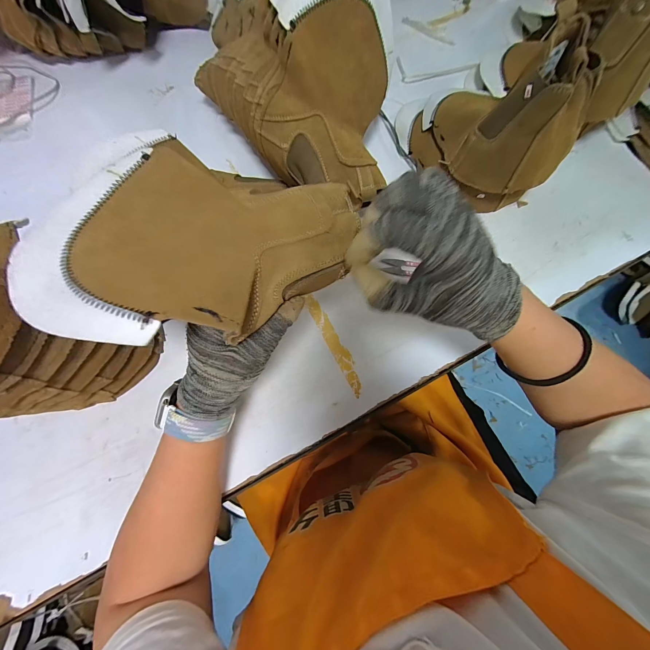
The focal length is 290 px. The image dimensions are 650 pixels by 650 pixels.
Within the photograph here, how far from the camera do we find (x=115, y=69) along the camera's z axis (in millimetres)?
573

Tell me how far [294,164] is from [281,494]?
488 mm

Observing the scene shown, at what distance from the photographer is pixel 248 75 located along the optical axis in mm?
368

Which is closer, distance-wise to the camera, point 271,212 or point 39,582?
point 271,212

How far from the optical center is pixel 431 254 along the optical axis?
0.182 metres

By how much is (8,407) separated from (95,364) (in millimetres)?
68

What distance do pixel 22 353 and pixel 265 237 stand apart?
21.5 centimetres

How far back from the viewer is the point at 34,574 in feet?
1.026

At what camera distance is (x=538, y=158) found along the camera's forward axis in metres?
0.355

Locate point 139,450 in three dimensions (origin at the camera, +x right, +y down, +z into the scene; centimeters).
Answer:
(-22.1, 15.0, 34.7)

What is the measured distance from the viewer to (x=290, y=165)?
0.357 meters

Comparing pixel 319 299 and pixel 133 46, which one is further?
pixel 133 46

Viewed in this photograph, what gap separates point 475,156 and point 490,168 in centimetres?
2.5

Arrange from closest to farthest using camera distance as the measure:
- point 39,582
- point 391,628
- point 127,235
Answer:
point 391,628 < point 127,235 < point 39,582

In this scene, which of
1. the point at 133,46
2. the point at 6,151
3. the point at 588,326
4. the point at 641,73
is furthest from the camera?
the point at 588,326

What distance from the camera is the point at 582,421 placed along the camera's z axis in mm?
262

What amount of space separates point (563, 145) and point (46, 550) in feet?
2.483

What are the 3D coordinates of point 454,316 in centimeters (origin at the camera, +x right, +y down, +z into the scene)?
(9.4, -0.6, 21.0)

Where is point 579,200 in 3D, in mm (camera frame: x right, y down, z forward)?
(395, -193, 450)

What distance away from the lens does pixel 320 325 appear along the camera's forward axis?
1.277ft

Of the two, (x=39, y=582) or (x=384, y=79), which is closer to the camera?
(x=39, y=582)

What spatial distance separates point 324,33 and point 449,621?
1.723 feet

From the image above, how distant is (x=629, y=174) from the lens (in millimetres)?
468
